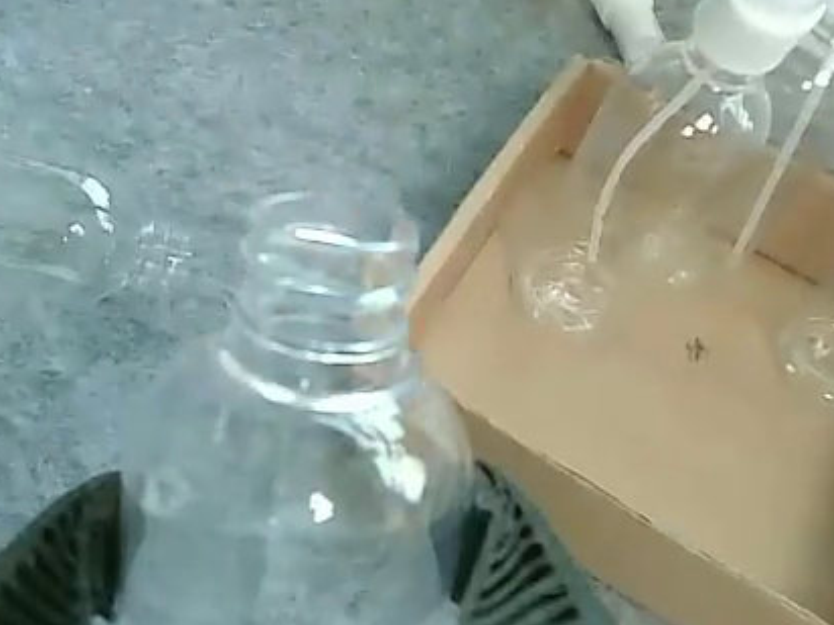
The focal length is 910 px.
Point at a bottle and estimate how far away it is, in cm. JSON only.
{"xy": [302, 480], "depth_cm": 12.0}
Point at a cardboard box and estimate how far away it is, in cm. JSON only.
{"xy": [770, 518], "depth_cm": 26.6}
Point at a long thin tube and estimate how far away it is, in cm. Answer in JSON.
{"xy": [697, 79], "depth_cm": 22.0}
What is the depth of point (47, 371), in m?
0.259
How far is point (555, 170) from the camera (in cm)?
33.6
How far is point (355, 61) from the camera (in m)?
0.357
